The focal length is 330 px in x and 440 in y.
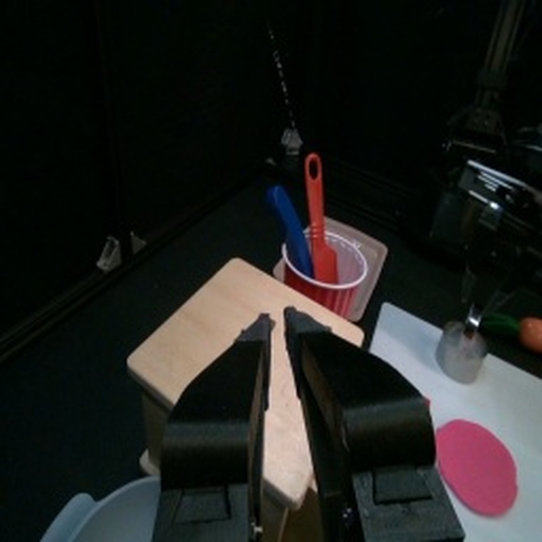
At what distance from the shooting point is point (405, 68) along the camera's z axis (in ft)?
2.63

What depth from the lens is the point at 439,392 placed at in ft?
1.39

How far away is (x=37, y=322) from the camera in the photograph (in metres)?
0.42

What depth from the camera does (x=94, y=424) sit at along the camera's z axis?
1.169 ft

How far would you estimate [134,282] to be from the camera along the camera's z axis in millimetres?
518

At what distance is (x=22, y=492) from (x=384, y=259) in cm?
55.5

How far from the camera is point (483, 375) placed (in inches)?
17.73

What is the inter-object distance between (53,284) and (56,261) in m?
0.02

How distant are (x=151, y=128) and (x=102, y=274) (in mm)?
187

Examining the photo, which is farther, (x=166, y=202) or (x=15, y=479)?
(x=166, y=202)

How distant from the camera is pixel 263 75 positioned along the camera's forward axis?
758mm

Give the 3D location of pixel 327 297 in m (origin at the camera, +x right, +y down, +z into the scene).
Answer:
(0.067, 0.020, 0.411)

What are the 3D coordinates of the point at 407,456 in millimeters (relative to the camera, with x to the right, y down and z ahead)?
(26, 26, 63)

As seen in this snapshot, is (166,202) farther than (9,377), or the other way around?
(166,202)

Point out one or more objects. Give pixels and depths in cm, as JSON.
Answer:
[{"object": "pale wooden box", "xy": [202, 352], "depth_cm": 27.5}]

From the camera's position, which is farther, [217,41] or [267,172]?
[267,172]

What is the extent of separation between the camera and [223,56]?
0.62m

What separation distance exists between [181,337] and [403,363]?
315 mm
